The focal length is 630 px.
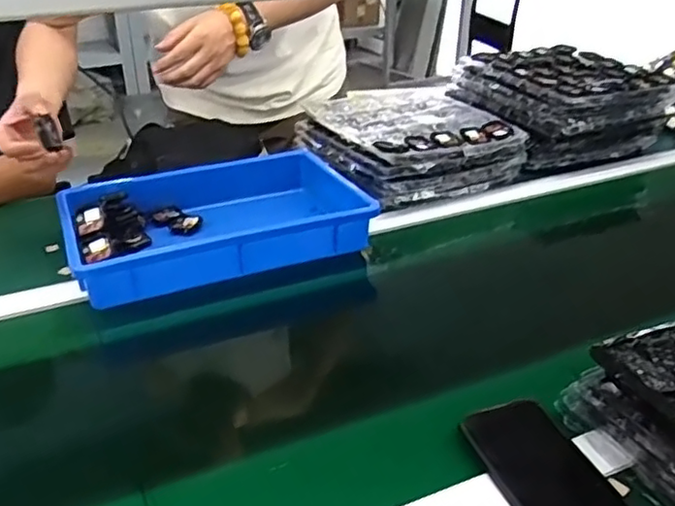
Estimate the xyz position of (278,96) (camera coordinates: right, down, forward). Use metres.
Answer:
(-0.113, -0.298, 1.209)

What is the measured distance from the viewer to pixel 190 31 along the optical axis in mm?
907

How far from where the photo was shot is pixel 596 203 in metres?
1.128

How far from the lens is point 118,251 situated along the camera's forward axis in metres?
0.787

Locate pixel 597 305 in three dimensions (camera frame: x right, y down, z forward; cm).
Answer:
(48.0, 9.7, 119.8)

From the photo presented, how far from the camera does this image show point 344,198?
914 mm

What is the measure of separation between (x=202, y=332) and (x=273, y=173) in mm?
473

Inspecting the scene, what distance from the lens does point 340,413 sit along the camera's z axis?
1.636 m

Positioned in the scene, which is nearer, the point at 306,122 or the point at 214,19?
the point at 214,19

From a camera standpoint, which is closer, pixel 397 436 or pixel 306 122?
pixel 397 436

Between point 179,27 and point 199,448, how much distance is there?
0.908 m

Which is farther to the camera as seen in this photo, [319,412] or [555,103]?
[319,412]

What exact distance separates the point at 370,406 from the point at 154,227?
88.0 centimetres

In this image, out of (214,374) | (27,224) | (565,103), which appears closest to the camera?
(27,224)

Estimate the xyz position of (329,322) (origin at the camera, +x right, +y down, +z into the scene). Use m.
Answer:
(-0.018, 0.147, 1.334)

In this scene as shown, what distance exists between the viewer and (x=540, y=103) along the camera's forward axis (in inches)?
40.25

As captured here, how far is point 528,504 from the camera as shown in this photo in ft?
1.522

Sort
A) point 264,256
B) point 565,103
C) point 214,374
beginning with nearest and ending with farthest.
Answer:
point 264,256
point 565,103
point 214,374

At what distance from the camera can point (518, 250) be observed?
112.6cm

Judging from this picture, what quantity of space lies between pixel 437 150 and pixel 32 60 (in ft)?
2.001

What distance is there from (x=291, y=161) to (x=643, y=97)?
587mm

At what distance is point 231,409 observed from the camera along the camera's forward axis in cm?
137.0

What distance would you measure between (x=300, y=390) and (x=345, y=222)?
71.4 cm
